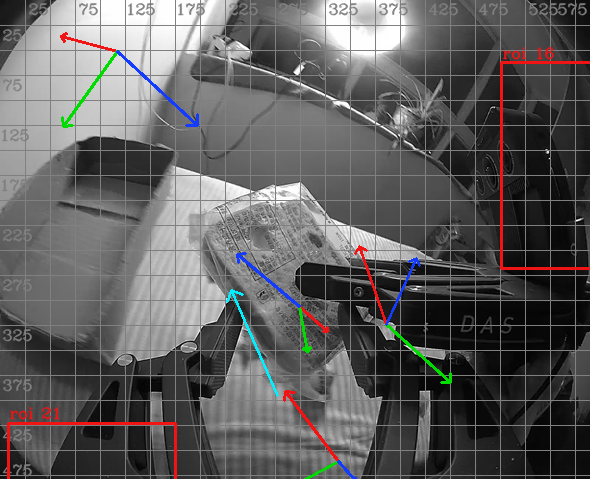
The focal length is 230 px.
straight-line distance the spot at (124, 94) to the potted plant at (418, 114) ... 815 mm.
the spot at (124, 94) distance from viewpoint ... 272 mm.
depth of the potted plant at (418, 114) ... 572 mm.
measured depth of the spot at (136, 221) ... 219 mm.
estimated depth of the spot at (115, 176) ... 245 mm.
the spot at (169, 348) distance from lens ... 153 mm.
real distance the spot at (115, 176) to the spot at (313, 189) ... 594 mm.
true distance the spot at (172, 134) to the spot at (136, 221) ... 486 mm.
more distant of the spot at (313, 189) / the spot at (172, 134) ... The spot at (313, 189).
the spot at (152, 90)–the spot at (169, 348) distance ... 556 mm.
